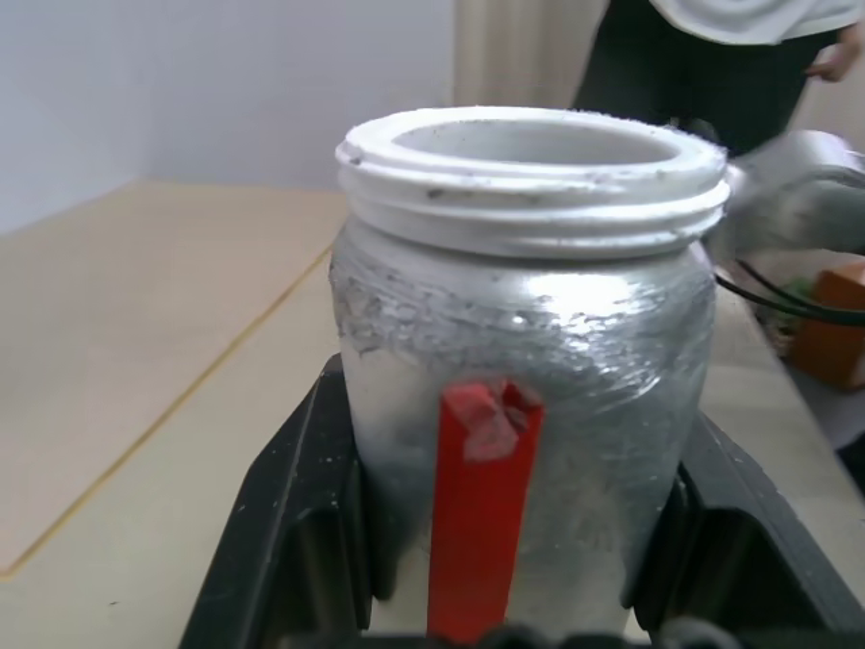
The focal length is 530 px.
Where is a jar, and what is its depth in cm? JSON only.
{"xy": [515, 244], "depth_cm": 5.2}
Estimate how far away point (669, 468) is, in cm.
6.1
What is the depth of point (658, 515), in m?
0.063
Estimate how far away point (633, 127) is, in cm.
7.0
